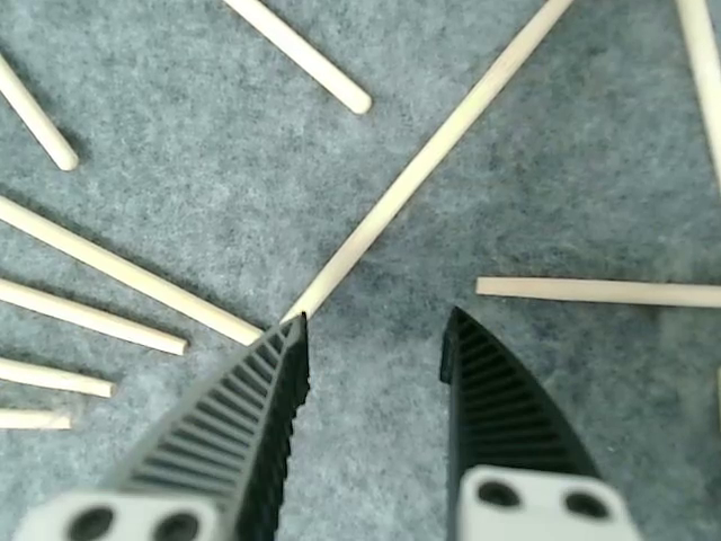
> Relative to the camera, is the surface at x=229, y=490 nearer than the surface at x=510, y=41? Return a boolean.
true
> Let me know the depth of the chopstick at pixel x=427, y=159. Answer in a sentence.
The z-distance from the camera to the chopstick at pixel x=427, y=159 is 13.2 centimeters.
> Along the viewing direction, how far away is the surface at x=277, y=248? Answer in a sentence.
The surface at x=277, y=248 sits 14.2 centimeters from the camera.
> Estimate the camera's range to the surface at x=526, y=47. Answer in a sentence.
The distance from the camera to the surface at x=526, y=47 comes out to 12.6 centimeters.
> depth of the surface at x=521, y=272
Answer in a sentence.
The z-distance from the camera to the surface at x=521, y=272 is 13.5 centimeters.
